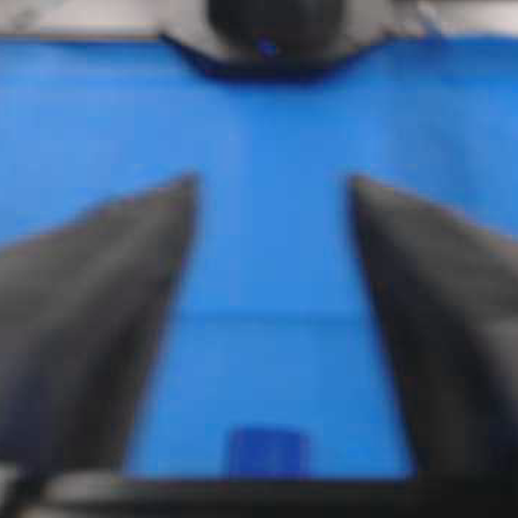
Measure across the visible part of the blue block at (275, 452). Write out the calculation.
Physical size ≈ 3.7 cm
Edge pixels: (226, 452), (309, 452)
Apparent size = 309 - 226 = 83 px
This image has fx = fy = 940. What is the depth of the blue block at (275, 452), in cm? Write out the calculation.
Distance from the camera = focal length · physical size / apparent size = 940 · 3.7 / 83 = 41.9 cm
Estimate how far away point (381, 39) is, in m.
0.768
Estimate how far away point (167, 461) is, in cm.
45.8
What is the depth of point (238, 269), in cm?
57.0
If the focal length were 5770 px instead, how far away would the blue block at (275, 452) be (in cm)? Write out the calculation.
Distance from the camera = focal length · physical size / apparent size = 5770 · 3.7 / 83 = 257.2 cm
